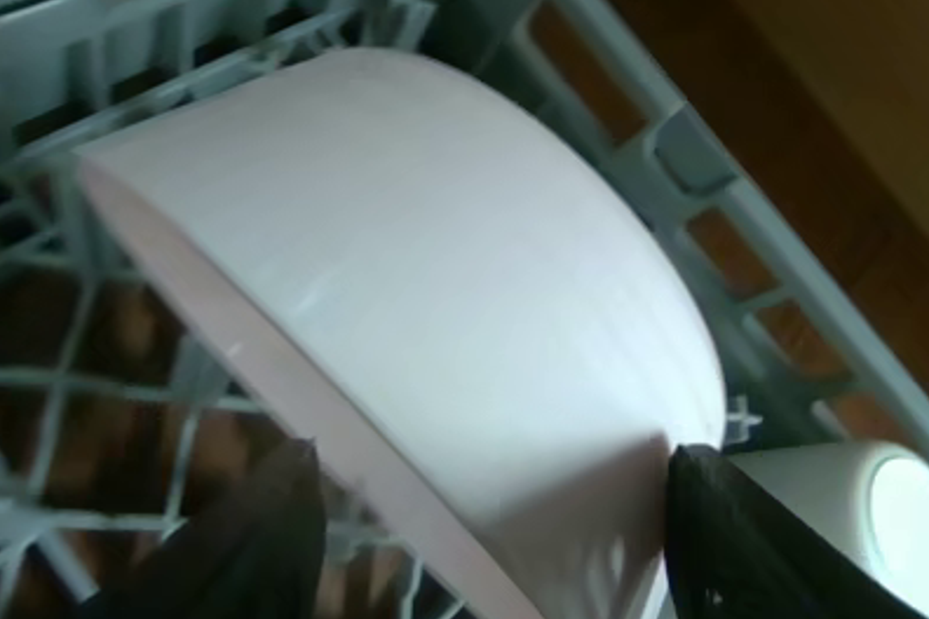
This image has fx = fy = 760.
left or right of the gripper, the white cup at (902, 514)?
right
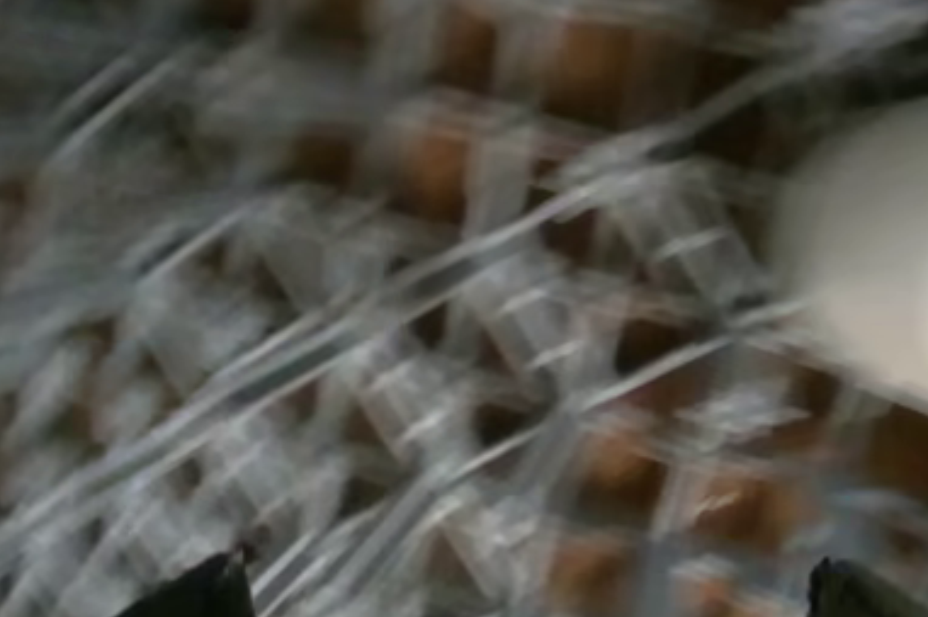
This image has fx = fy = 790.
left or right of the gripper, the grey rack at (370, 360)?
left
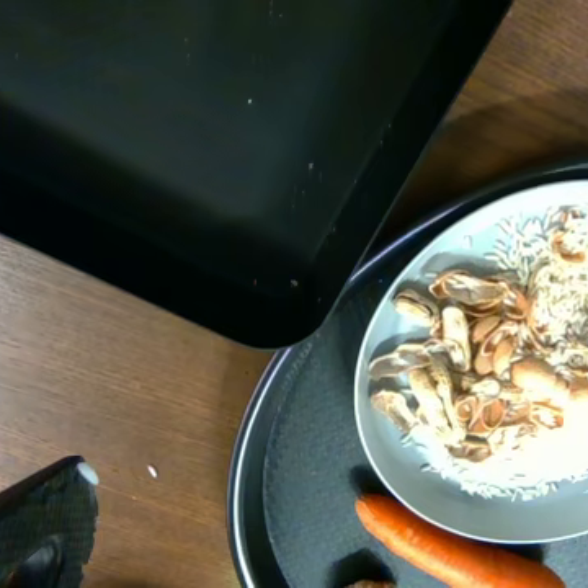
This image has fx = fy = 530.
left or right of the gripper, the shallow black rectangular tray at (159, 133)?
left
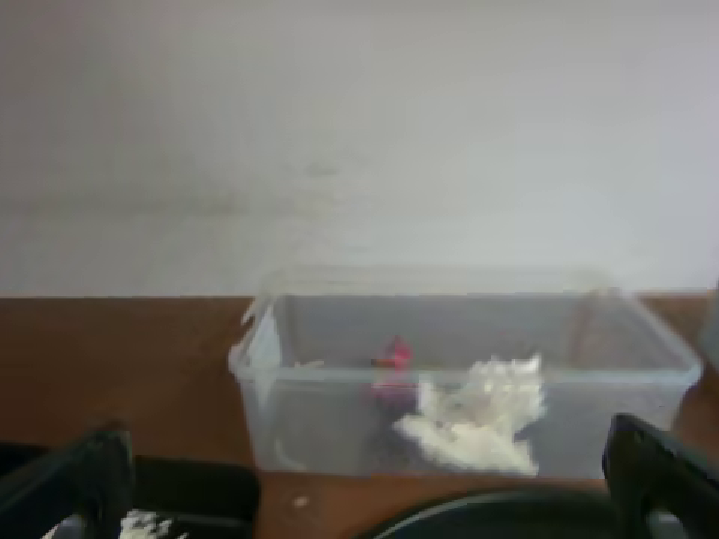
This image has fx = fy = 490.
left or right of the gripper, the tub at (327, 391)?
left
